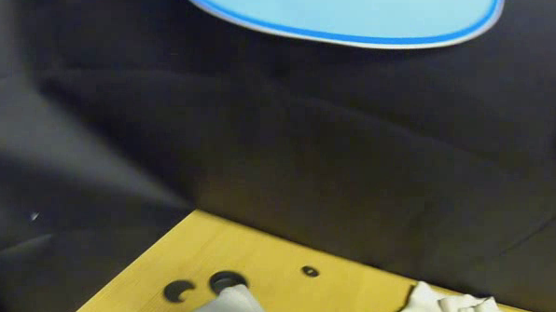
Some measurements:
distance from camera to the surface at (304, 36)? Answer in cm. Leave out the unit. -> 24.7
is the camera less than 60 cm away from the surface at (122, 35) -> Yes.
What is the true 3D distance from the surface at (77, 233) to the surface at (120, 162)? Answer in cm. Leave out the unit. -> 19.2
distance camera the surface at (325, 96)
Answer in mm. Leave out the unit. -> 289
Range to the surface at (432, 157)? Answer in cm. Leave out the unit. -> 28.1
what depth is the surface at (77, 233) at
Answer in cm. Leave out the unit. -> 46.9
